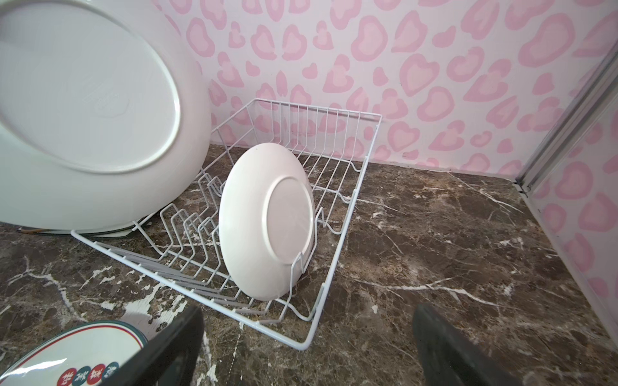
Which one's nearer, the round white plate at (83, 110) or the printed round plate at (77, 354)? The round white plate.
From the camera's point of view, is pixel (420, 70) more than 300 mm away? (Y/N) Y.
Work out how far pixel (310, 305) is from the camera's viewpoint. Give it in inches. Roughly 12.5 in.
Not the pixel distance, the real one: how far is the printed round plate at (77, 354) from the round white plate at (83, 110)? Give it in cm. Roughly 29.5 cm.
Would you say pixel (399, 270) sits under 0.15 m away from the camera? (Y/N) N.
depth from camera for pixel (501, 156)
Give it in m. Roughly 0.508 m.
